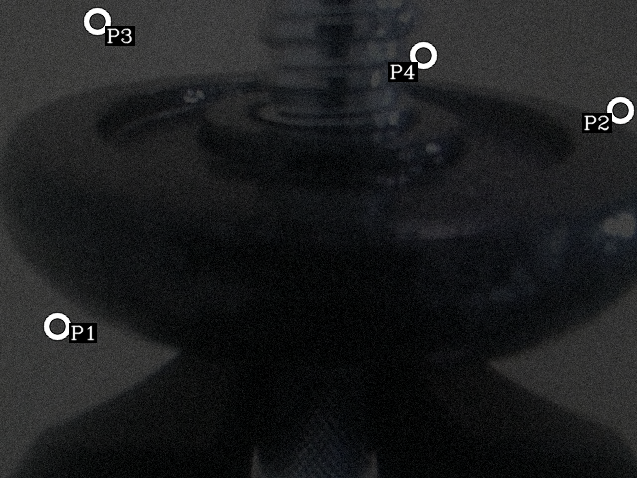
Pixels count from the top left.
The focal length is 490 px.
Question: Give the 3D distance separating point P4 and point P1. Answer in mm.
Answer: 176 millimeters

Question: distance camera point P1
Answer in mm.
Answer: 182 millimeters

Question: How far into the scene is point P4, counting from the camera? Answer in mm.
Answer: 201 millimeters

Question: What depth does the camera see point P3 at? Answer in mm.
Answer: 187 millimeters

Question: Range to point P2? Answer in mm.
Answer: 208 millimeters

